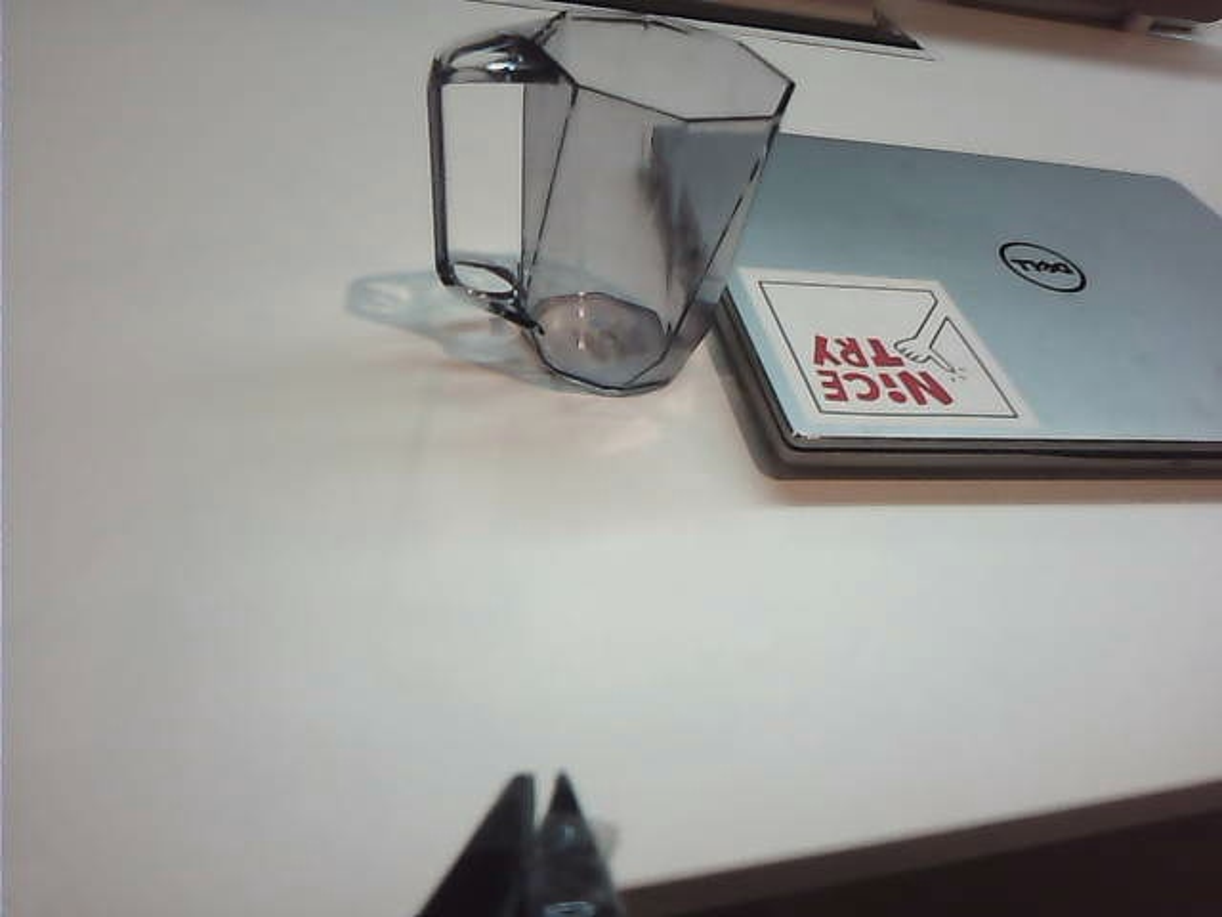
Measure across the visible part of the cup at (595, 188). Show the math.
Actual size ~ 9.9 cm
Edge pixels: (428, 125), (732, 240)
Apparent size = sqrt((732 - 428)**2 + (240 - 125)**2) = 325 px
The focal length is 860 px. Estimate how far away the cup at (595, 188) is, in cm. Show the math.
Depth = focal length * actual size / apparent size = 860 * 9.9 / 325 = 26.2 cm
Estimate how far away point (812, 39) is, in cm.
63.9
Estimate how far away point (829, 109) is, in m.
0.541
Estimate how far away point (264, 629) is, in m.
0.215
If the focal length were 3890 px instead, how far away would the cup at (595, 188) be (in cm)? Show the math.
Depth = focal length * actual size / apparent size = 3890 * 9.9 / 325 = 118.5 cm
